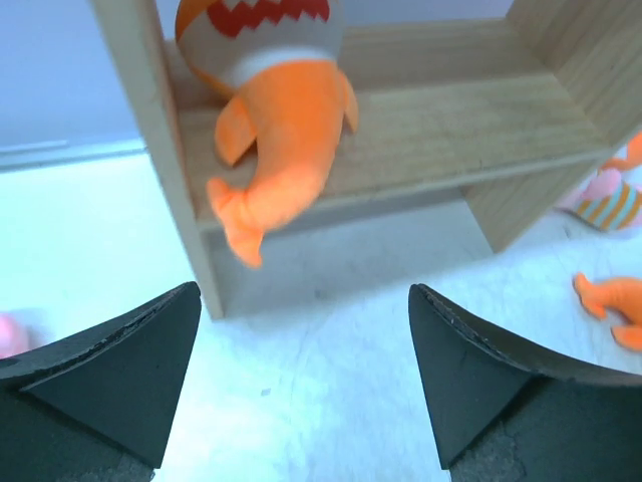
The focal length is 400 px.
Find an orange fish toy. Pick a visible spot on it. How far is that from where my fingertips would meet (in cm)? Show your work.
Where the fingertips would meet: at (305, 291), depth ≈ 14.9 cm
Orange fish toy: at (266, 54), depth ≈ 24.8 cm
Forward = object depth − fingertip depth = 24.8 − 14.9 = 9.9 cm
Right of the fingertips ≈ -2.8 cm
Down from the fingertips ≈ -13.8 cm
Straight-line distance = √(forward² + right² + down²) = √(9.9² + (-2.8)² + (-13.8)²) = 17.2 cm
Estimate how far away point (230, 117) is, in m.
0.27
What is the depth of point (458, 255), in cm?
53.6
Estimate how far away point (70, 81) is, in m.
0.48
